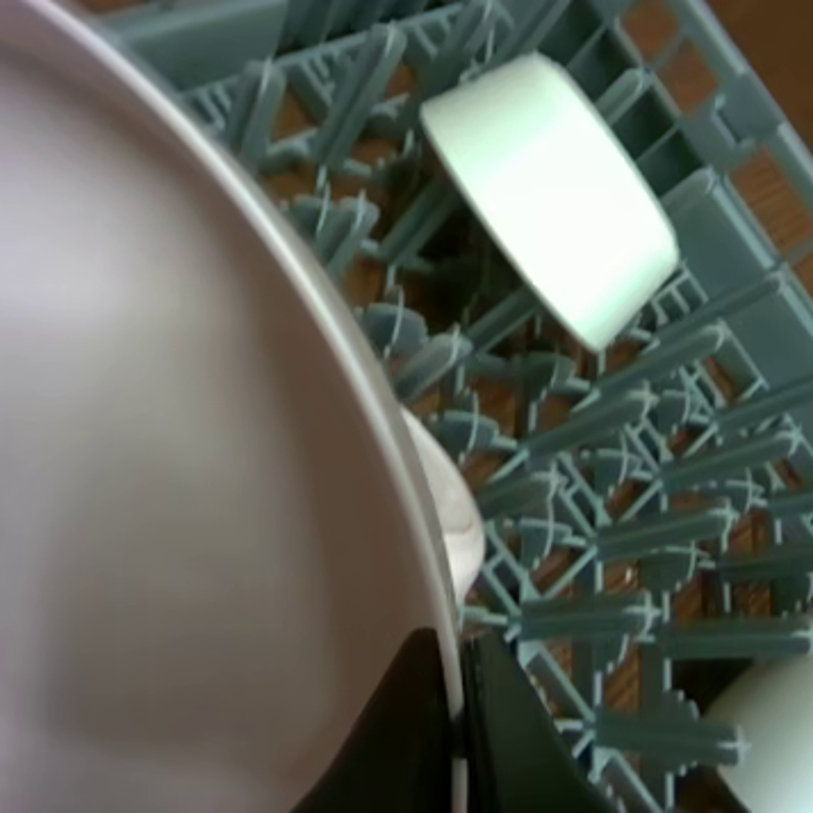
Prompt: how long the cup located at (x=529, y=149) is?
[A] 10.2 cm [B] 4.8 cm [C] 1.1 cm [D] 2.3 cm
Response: [A]

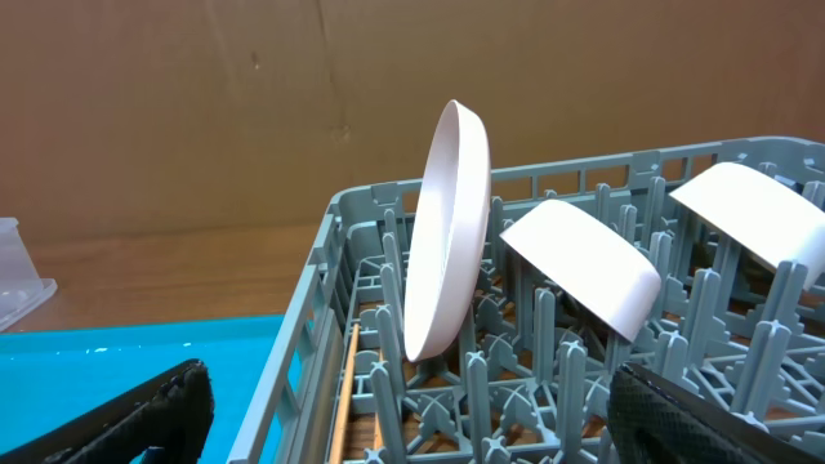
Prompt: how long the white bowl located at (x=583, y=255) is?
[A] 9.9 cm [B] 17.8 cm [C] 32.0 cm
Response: [A]

